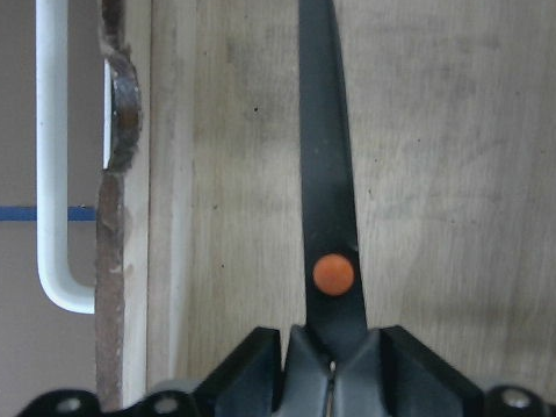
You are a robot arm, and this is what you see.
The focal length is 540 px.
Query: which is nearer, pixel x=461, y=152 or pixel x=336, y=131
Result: Pixel x=336, y=131 is nearer the lens.
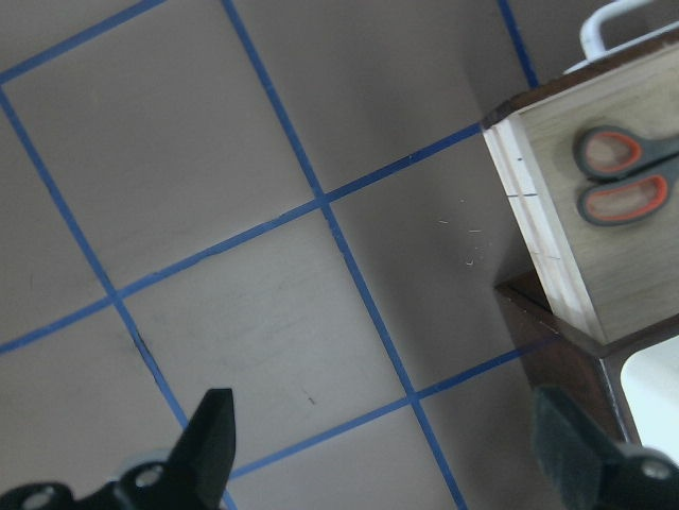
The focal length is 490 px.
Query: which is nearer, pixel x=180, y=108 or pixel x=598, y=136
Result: Pixel x=598, y=136 is nearer the lens.
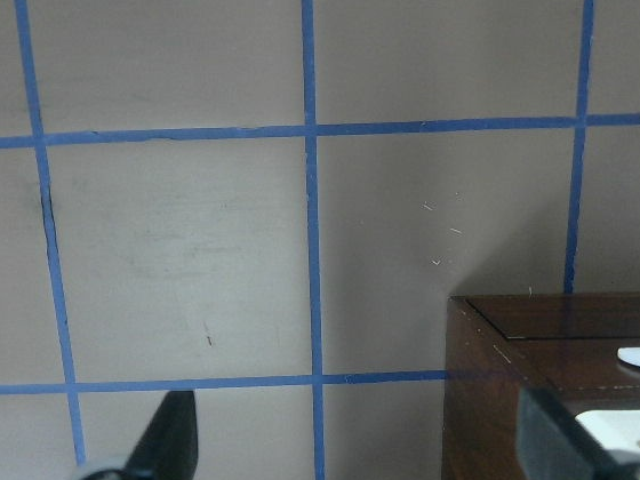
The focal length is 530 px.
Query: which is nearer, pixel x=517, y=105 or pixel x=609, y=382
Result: Pixel x=609, y=382 is nearer the lens.
